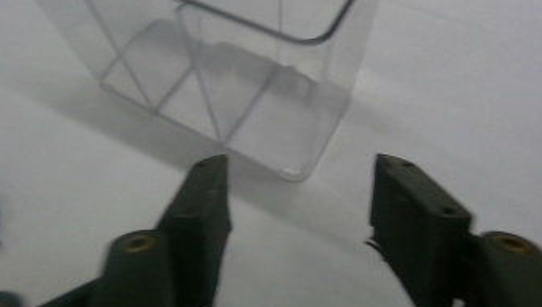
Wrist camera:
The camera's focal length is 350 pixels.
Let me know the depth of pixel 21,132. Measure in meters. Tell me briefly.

The depth is 0.178 m.

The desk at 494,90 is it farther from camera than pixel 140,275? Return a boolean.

true

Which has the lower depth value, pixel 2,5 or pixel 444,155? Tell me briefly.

Should be pixel 444,155.

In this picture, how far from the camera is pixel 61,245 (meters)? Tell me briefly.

Approximately 0.150 m.

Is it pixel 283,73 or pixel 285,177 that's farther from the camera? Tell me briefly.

Pixel 285,177 is farther.

